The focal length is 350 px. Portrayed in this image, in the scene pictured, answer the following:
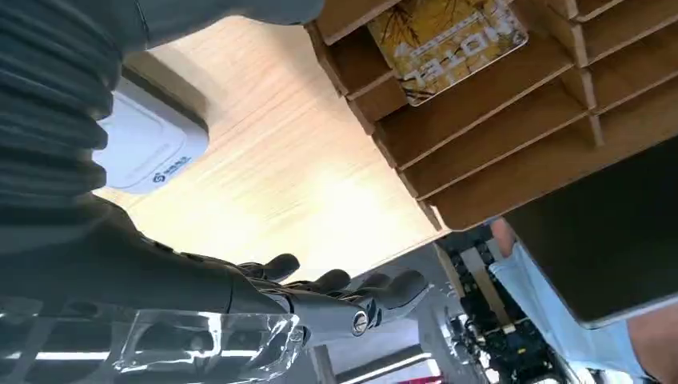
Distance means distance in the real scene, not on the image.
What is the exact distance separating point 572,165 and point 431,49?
11.6 centimetres

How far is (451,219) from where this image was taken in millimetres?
224

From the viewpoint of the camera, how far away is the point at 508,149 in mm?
197

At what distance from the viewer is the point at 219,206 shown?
0.36m

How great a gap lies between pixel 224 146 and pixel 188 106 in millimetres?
49

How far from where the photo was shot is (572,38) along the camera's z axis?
165 millimetres

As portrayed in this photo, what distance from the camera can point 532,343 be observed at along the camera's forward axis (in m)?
1.79

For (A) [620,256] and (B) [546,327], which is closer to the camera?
(A) [620,256]

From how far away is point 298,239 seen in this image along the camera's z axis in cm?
47.5

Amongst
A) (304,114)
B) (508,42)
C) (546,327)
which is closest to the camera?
(508,42)

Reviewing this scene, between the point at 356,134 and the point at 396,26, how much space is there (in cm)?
17.1

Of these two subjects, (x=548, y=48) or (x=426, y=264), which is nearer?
(x=548, y=48)

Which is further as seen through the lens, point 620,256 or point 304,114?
point 304,114

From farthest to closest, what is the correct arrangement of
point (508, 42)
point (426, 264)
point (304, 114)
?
1. point (426, 264)
2. point (304, 114)
3. point (508, 42)

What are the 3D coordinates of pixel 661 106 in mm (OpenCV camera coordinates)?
(183, -50, 194)

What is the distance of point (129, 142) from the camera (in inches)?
9.27

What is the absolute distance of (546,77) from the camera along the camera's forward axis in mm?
174

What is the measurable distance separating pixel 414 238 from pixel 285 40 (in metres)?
0.42

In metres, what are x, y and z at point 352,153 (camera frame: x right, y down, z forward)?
(0.014, -0.043, 0.360)

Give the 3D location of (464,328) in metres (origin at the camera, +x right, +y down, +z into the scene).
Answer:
(0.726, 0.774, 1.989)

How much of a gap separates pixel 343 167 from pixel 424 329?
3302 mm

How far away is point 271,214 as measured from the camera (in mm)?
406

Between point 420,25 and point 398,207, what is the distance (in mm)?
335
